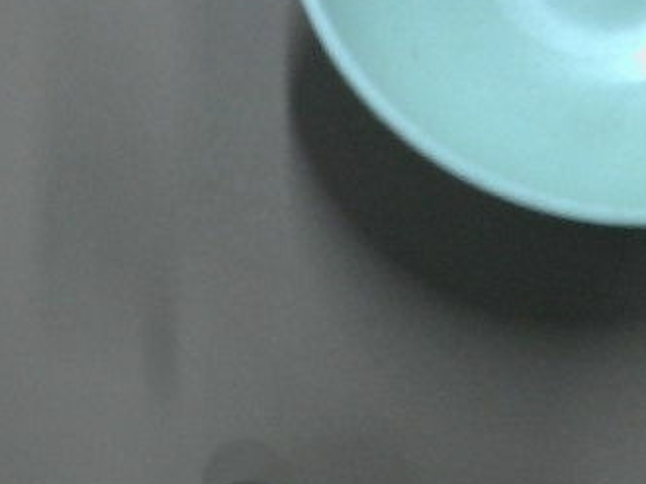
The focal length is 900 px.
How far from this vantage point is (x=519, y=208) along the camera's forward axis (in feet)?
0.711

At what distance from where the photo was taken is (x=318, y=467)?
222 mm

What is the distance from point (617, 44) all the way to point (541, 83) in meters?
0.020

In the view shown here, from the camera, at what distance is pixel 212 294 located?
22.5 centimetres

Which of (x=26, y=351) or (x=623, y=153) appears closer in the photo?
(x=623, y=153)

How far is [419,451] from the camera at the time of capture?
0.719 feet

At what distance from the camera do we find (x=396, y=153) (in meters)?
0.220

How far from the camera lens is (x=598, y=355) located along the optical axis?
215 mm

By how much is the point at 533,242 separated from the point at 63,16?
0.131 metres

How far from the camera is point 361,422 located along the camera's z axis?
22.1 cm

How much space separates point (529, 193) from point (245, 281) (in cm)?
8.6

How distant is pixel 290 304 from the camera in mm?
223

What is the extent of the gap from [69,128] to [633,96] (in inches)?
5.40

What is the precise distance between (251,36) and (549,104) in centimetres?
7.5

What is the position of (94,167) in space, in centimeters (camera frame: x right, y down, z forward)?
(-5.8, -1.9, 22.9)

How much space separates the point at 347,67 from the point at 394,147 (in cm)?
5.9

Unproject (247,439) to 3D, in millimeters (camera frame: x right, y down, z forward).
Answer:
(-19, 48, 224)

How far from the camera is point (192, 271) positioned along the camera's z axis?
226 mm

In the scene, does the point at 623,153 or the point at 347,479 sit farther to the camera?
the point at 347,479

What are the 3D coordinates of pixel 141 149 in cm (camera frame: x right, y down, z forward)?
(-4.6, -2.3, 22.8)

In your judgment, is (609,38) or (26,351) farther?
(26,351)
